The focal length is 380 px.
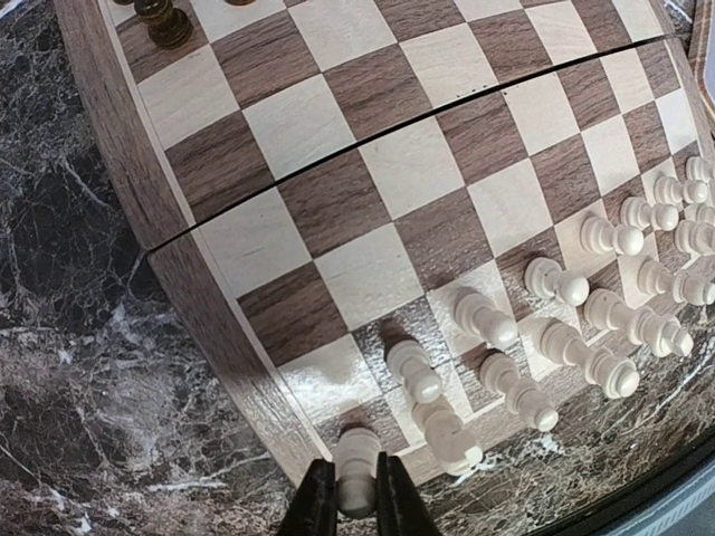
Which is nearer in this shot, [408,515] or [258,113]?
[408,515]

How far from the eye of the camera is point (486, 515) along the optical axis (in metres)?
0.20

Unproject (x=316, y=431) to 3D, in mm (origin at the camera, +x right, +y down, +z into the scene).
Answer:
(-12, 65, 144)

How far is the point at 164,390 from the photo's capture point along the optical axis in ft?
0.53

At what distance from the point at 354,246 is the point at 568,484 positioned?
0.724 ft

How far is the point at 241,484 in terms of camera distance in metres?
0.17

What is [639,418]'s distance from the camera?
0.20m

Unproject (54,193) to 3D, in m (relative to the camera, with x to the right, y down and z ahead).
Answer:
(-0.136, -0.035, 0.140)

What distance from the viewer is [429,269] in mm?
137

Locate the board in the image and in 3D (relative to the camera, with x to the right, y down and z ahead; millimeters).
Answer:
[369, 168], at (7, -35, 128)

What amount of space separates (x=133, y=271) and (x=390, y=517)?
14.2 cm

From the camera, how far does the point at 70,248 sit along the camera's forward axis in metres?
0.14

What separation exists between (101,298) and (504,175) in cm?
18.0

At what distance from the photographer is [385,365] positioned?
14.2 centimetres

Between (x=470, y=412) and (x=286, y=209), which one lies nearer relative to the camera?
(x=286, y=209)

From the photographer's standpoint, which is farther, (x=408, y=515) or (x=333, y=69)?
(x=333, y=69)

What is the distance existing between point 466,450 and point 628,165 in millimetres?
143

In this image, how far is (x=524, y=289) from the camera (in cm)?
14.3
